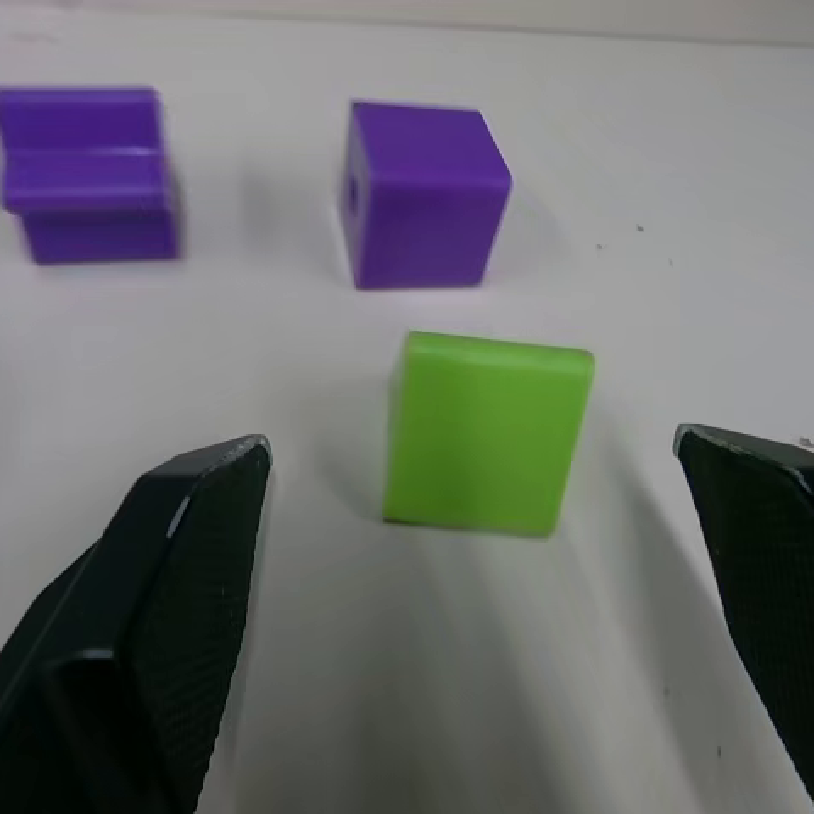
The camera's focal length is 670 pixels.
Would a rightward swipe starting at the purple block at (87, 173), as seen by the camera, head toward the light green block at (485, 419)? Yes.
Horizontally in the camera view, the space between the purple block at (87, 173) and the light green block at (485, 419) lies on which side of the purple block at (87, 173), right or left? Right.
